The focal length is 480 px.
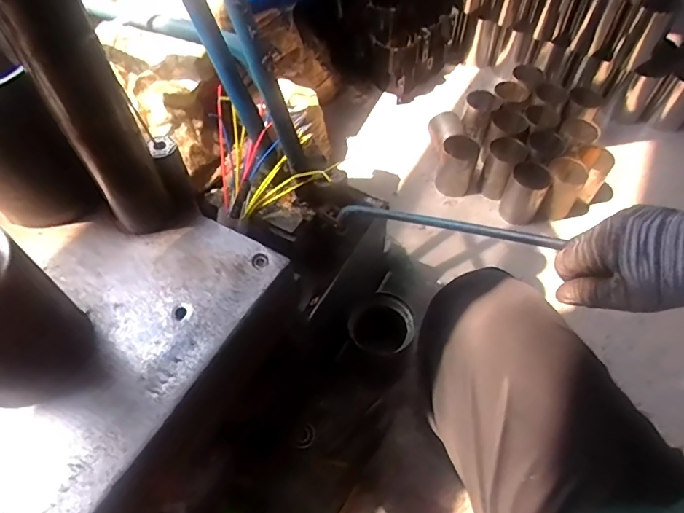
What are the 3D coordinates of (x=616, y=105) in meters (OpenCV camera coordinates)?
(0.808, -0.445, 1.350)

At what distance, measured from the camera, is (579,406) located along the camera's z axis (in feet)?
1.505

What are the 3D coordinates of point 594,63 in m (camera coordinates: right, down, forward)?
(0.735, -0.560, 1.339)

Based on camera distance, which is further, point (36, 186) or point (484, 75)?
point (484, 75)

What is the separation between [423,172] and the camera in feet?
4.197

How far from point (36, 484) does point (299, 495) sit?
1.523 feet

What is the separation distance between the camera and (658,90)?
1225 millimetres

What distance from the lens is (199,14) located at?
1.801 feet

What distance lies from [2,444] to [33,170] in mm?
272

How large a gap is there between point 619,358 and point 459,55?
1.077 metres

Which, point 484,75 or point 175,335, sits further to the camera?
point 484,75

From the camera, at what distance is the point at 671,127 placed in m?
1.314

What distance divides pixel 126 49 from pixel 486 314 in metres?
0.658

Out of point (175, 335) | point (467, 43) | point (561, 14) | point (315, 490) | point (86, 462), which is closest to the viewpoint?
point (86, 462)

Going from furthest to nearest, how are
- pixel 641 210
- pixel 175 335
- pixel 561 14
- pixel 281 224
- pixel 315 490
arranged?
pixel 561 14, pixel 315 490, pixel 281 224, pixel 175 335, pixel 641 210

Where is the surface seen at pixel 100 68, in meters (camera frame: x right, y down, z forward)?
(-0.215, -0.169, 0.444)

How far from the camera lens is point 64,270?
561mm

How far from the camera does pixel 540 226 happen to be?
115.6cm

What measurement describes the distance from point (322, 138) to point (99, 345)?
0.833 m

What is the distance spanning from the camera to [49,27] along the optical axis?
1.298 feet

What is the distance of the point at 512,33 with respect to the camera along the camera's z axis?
4.597 ft

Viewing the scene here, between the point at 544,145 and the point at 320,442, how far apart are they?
0.849 meters

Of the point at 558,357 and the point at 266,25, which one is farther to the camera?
the point at 266,25
